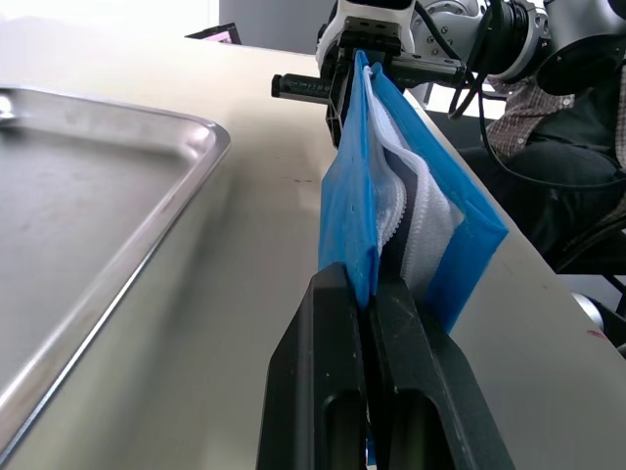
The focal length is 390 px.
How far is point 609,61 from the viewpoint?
330mm

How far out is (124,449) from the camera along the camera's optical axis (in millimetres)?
125

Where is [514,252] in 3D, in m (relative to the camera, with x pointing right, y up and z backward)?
(0.132, -0.012, -0.251)

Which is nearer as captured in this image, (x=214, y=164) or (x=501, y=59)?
(x=214, y=164)

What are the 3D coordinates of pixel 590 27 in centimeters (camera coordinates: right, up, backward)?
(23.2, 17.3, -31.9)

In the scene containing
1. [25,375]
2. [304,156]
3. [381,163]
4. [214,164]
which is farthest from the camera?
[304,156]

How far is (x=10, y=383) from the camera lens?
132 millimetres

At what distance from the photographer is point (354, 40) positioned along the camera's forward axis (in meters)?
0.23

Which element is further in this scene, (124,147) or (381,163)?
(124,147)

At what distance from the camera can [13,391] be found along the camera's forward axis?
0.13m

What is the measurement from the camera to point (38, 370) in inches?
5.33

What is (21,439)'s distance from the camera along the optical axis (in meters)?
0.12

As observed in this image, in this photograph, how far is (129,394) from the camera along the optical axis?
0.14 meters

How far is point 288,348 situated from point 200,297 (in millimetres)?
129

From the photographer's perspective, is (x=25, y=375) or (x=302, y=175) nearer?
(x=25, y=375)

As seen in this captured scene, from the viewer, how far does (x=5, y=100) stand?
0.29 meters

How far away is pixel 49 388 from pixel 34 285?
68mm

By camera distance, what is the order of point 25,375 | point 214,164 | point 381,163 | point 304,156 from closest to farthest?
point 381,163, point 25,375, point 214,164, point 304,156

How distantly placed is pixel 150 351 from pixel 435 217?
130 millimetres

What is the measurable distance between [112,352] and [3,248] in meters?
0.10

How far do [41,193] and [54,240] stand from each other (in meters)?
0.06

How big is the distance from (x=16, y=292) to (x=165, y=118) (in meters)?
0.16

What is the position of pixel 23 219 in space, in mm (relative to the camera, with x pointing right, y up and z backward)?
(-168, 9, -221)
